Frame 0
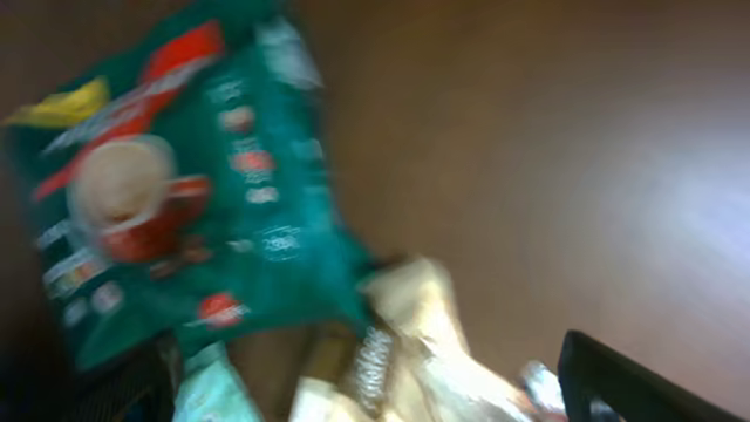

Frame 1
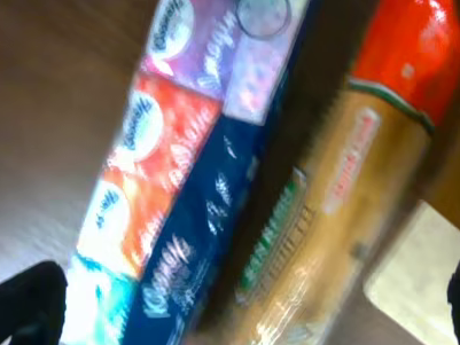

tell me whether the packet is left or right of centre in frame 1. right
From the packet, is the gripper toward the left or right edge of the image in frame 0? right
